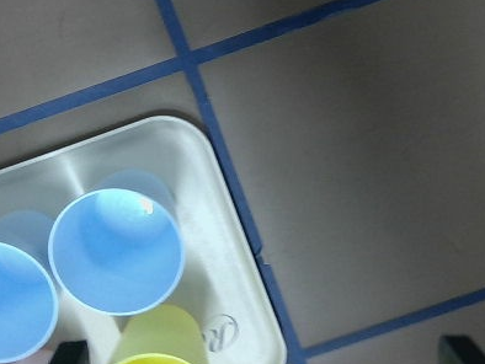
| the cup @ (116, 245) fingertip range | 9.8 in |
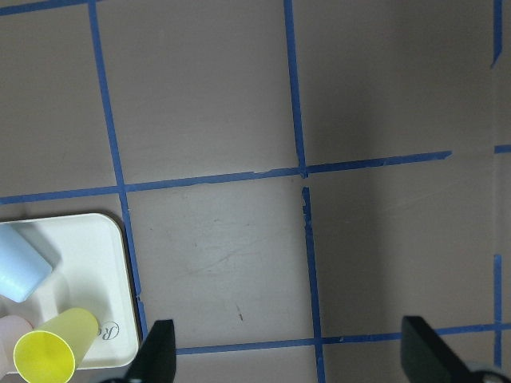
| the cup @ (49, 353) fingertip range | 16.5 in |
